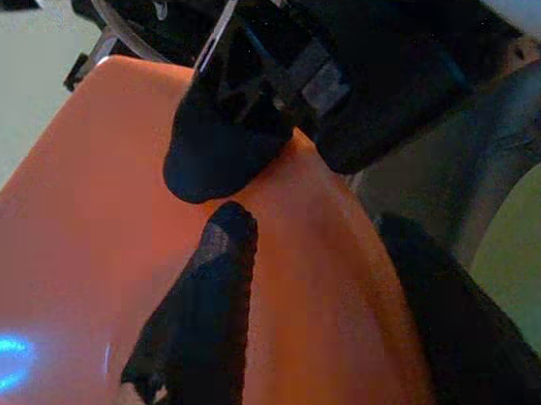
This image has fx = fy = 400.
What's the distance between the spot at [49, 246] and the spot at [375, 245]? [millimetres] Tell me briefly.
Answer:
The 3D distance between the spot at [49, 246] and the spot at [375, 245] comes to 169 mm.
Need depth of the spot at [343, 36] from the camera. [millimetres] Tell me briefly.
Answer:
From where the picture was taken, the spot at [343, 36] is about 72 mm away.
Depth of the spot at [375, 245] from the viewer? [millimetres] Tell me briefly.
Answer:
From the viewpoint of this photo, the spot at [375, 245] is 79 mm away.
